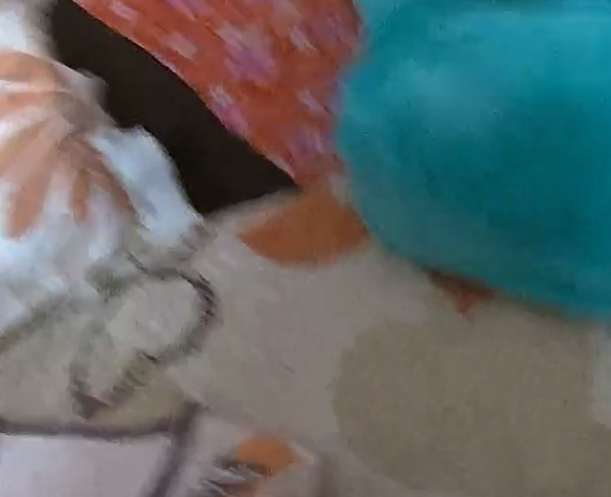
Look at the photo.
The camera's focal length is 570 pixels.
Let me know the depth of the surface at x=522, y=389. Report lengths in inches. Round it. 9 inches.
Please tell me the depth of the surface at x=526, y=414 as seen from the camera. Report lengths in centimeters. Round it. 21 centimeters.
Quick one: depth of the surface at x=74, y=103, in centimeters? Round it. 39 centimeters.
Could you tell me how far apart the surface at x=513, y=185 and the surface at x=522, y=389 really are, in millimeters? 85 millimeters.
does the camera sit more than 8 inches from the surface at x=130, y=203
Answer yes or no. Yes.
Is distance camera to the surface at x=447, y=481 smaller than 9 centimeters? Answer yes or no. No.
